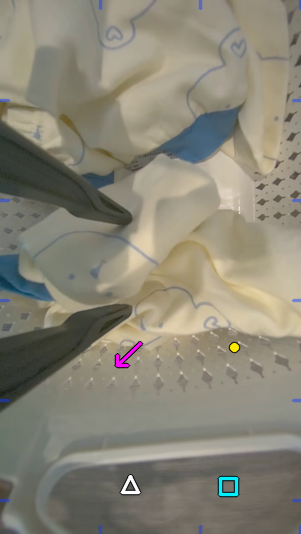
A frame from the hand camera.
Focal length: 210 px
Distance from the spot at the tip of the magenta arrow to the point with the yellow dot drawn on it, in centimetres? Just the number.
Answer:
13.0
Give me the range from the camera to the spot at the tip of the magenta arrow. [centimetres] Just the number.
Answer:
22.7
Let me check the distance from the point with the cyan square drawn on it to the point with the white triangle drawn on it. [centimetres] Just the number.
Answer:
13.6
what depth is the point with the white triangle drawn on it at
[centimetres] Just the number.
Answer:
27.3
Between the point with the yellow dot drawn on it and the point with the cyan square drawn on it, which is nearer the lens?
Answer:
point with the yellow dot drawn on it
